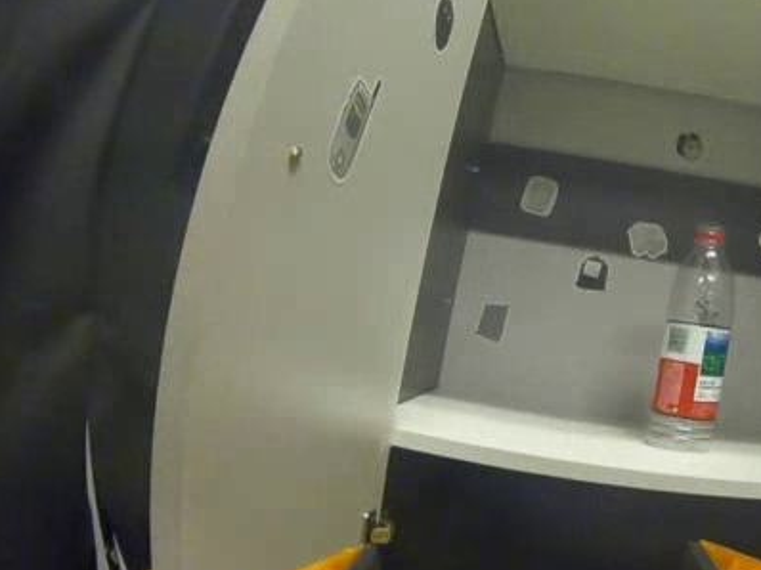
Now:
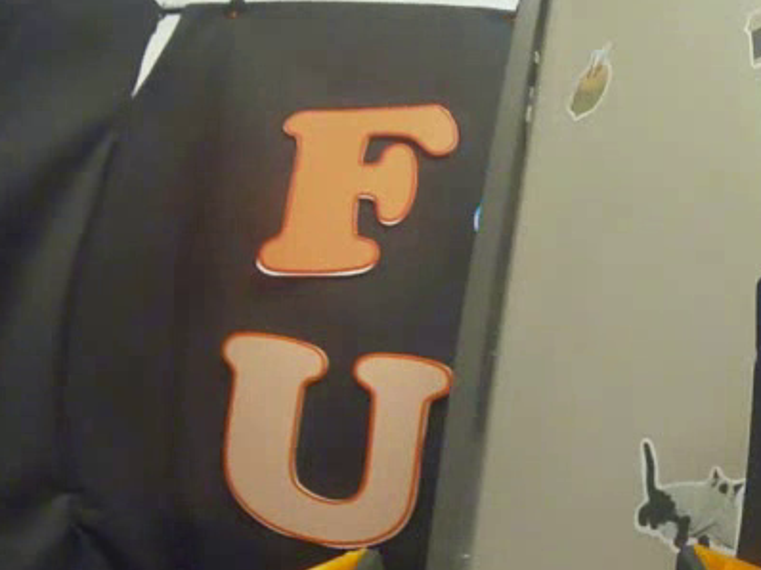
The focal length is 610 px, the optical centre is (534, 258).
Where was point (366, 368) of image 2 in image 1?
hidden
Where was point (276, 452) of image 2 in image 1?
hidden
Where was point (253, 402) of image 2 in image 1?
hidden
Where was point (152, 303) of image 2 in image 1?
[181, 145]
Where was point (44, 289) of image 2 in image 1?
[88, 132]
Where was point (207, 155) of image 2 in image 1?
[238, 22]
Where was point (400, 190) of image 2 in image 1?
hidden
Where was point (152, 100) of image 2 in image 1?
out of view
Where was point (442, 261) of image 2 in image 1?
hidden
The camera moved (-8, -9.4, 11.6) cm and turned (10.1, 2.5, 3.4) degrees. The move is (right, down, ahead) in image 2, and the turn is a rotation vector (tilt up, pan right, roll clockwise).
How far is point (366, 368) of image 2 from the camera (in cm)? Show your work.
Same point in image 1: hidden, so can't triangulate
Estimated depth ≈ 79.2 cm
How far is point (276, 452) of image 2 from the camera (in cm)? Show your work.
Same point in image 1: hidden, so can't triangulate
Estimated depth ≈ 74.7 cm
